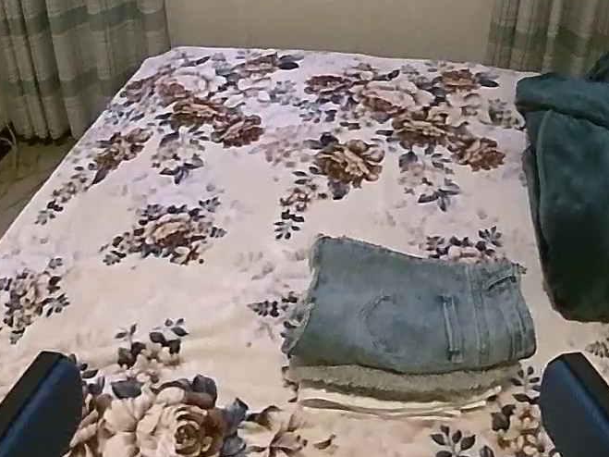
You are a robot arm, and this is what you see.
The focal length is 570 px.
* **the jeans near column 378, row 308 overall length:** 11.9 inches
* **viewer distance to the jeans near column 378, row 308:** 29.1 inches
